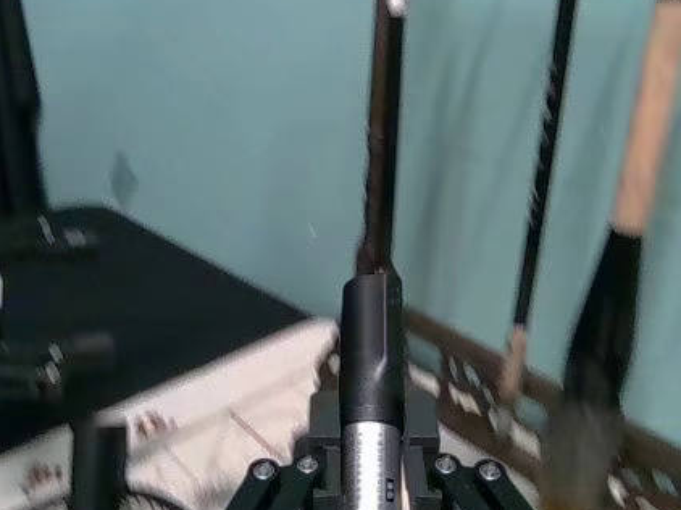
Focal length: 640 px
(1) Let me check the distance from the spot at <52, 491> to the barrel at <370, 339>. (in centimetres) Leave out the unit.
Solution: 29.6
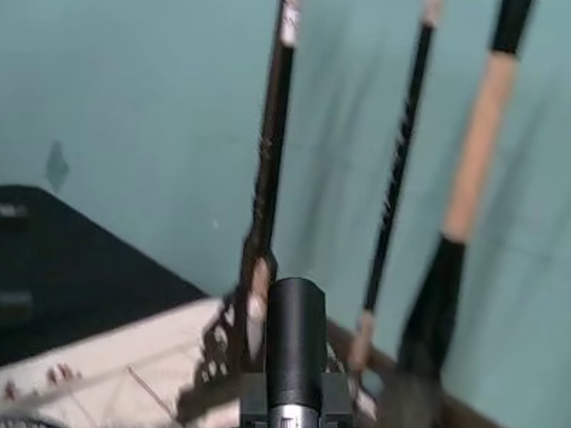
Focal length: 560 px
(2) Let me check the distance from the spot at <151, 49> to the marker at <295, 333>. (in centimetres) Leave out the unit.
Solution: 50.0
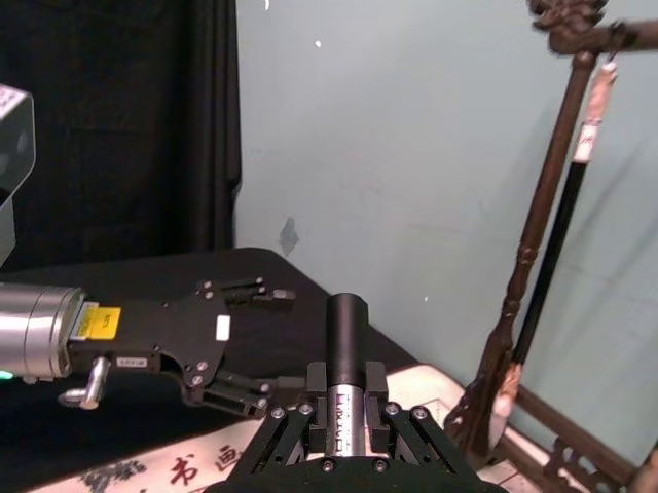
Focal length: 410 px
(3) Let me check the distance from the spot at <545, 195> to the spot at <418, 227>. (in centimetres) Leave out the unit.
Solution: 23.1
